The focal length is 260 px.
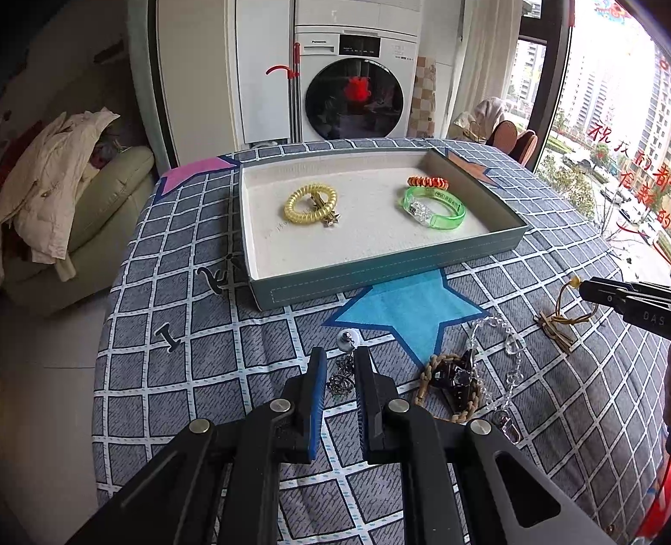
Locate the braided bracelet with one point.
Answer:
(448, 390)

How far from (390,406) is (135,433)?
184 millimetres

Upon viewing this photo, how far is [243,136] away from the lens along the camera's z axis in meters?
1.148

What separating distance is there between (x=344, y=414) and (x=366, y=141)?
1.530ft

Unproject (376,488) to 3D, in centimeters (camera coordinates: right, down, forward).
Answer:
(2.3, 12.3, 11.3)

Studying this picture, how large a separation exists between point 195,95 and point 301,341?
100.3cm

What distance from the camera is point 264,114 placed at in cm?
110.3

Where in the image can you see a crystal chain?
[507,358]

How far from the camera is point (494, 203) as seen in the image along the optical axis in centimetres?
28.2

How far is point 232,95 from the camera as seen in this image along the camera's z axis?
2.541 feet

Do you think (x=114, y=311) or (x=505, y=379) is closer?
(x=505, y=379)

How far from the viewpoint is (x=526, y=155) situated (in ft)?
2.679

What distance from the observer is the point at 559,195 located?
39.9 cm

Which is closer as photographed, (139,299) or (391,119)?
(139,299)

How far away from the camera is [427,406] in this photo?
14.9cm

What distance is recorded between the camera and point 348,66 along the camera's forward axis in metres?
0.961

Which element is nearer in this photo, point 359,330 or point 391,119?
point 359,330

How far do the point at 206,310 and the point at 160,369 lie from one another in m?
0.063

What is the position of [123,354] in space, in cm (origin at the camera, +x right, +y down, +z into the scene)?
(-18.3, 6.6, 16.4)
